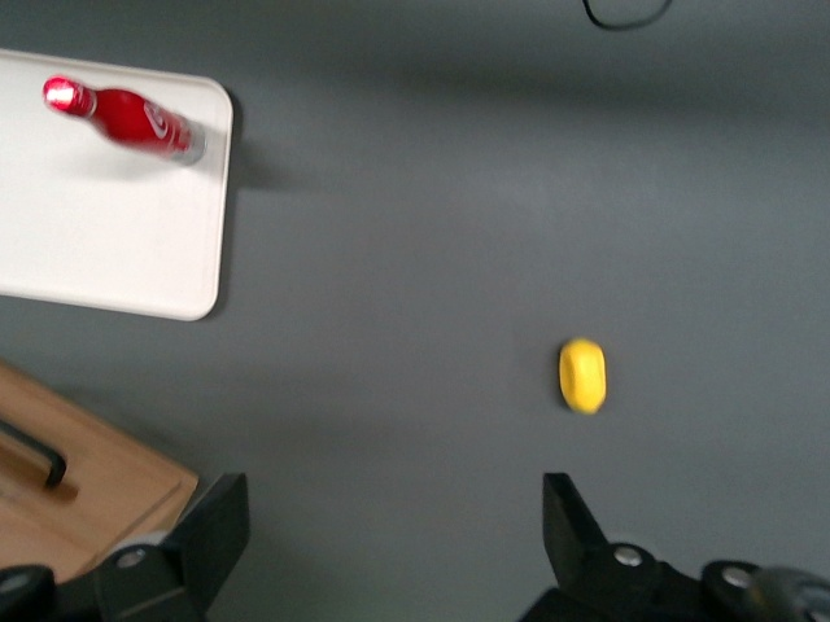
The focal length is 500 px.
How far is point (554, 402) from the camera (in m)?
0.591
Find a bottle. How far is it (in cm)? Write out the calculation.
Location: (134, 122)
Edge pixels: (112, 140), (136, 93)
Size in pixels = √((136 - 112)² + (140 - 93)²) = 53 px
Real size ≈ 4.6 cm
Depth = focal length × real size / size in pixels = 500 × 4.6 / 53 = 43.4 cm
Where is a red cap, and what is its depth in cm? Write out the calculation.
Location: (68, 96)
Edge pixels: (65, 111), (73, 80)
Size in pixels = √((73 - 65)² + (111 - 80)²) = 32 px
Real size ≈ 2.5 cm
Depth = focal length × real size / size in pixels = 500 × 2.5 / 32 = 39.1 cm
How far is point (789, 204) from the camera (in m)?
0.557
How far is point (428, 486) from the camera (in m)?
0.606
